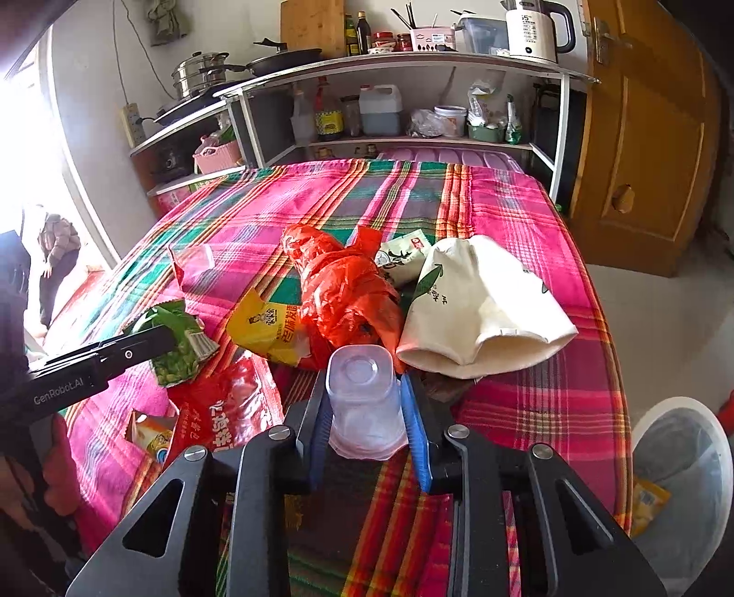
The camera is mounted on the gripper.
Question: Find the depth of the cream paper bag at (477, 303). Roughly is fine.
Answer: 146 millimetres

Question: Checking: how far is the yellow snack packet at (269, 329) from my camera right now? Roughly is fine.
Answer: 147 millimetres

Question: how far the flat red foil packet at (225, 409) from the twisted red plastic bag at (344, 294)
Roughly is fine.
Answer: 94 millimetres

Question: What depth does the camera see the flat red foil packet at (225, 409) at? Roughly is fine.
Answer: 138 millimetres

